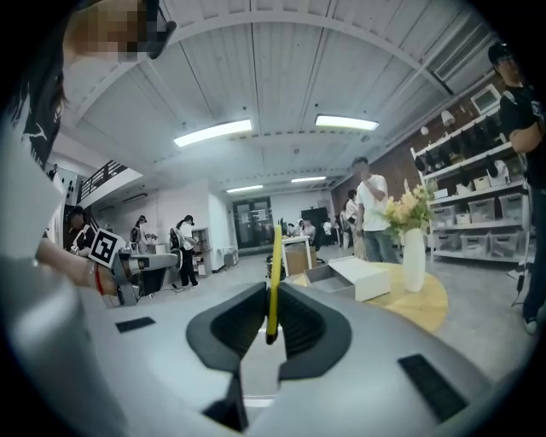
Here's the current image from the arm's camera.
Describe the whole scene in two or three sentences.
A gripper with dark jaws holds a thin yellow object in a bright workshop-like room with long ceiling lights. Ahead is a round wooden table with an open white box and a white vase of flowers, with shelves of bins to the right. Several people are standing around the room.
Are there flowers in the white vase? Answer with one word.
Yes
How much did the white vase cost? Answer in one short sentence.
I can't tell the vase's price from the photo.
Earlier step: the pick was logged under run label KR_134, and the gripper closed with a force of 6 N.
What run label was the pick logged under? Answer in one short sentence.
The pick was logged under run label KR_134.
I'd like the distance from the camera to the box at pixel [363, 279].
0.34 m
